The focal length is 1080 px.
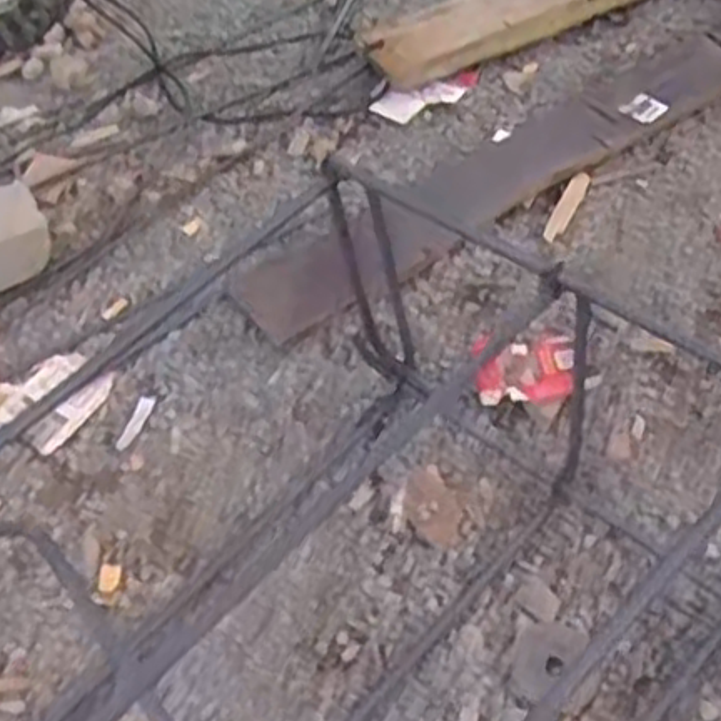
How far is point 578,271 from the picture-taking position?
1.069m

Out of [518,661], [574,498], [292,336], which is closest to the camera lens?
[518,661]

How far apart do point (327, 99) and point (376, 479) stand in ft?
1.686

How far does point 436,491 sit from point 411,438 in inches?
2.17

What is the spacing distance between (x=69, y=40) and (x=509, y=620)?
0.937 meters

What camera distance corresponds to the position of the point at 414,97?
4.022 ft

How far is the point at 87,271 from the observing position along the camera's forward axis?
1.118 m

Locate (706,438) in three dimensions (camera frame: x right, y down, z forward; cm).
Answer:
(30.1, 6.8, 92.8)

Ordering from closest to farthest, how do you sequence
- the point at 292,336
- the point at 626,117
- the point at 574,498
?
the point at 574,498 → the point at 292,336 → the point at 626,117

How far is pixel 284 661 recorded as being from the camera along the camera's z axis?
2.768 feet

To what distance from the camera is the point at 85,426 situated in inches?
39.67

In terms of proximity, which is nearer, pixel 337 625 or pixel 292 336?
pixel 337 625

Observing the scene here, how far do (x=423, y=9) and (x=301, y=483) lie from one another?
26.62 inches

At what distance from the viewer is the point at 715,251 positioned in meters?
1.067

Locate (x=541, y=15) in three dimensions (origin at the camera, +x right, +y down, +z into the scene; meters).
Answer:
(0.216, -0.411, 1.241)

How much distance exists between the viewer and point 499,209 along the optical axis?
1.149 m

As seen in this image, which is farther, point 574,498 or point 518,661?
point 574,498

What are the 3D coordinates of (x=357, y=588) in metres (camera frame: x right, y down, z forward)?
(-0.001, 0.178, 0.873)

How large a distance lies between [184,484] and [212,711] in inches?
7.96

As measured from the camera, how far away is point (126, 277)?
1121mm

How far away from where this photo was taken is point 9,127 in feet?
4.192

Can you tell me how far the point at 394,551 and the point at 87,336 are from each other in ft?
1.270

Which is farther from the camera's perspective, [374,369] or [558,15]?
[558,15]
